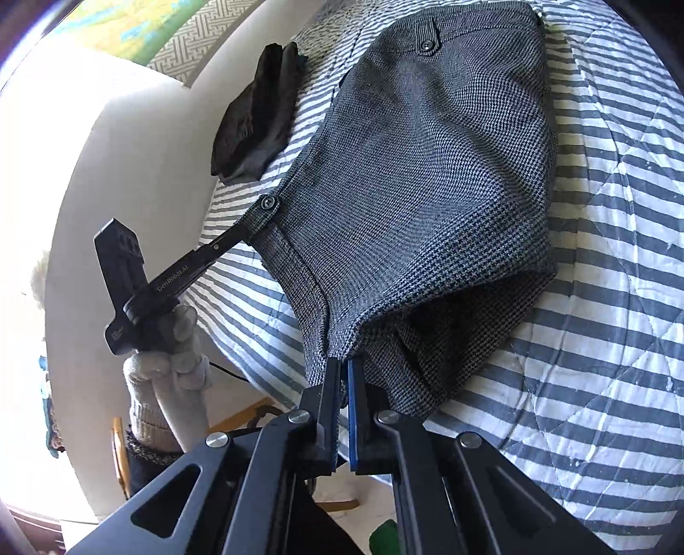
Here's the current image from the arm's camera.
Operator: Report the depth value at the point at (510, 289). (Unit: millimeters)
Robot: approximately 136mm
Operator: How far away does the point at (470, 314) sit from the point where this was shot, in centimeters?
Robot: approximately 15.0cm
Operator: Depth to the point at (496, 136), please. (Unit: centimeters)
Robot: approximately 13.4cm
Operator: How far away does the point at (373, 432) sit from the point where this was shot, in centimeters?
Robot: approximately 7.3cm
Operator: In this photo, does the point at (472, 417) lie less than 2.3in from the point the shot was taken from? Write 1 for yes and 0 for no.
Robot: 0
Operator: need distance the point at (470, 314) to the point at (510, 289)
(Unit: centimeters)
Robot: approximately 3.0cm
